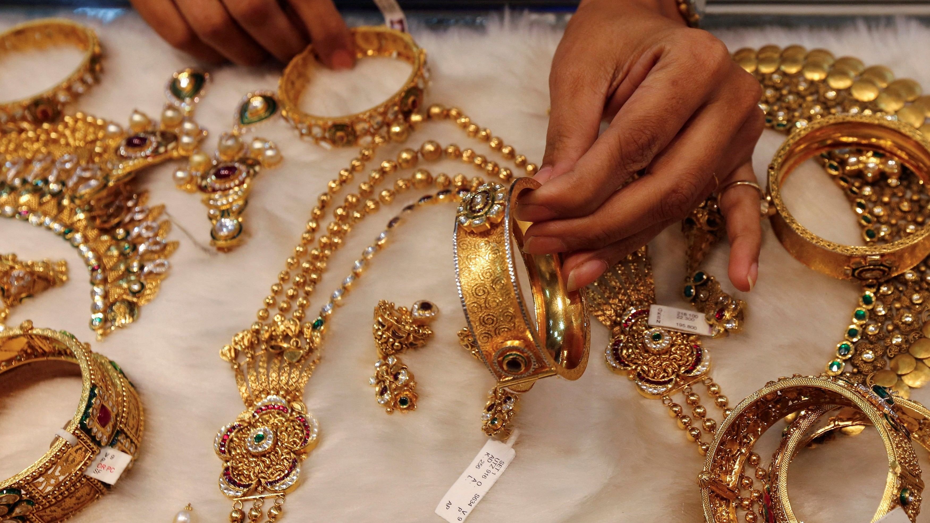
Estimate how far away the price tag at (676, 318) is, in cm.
39.6
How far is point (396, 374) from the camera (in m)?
0.396
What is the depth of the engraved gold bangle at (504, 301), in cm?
33.0
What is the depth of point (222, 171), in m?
0.461
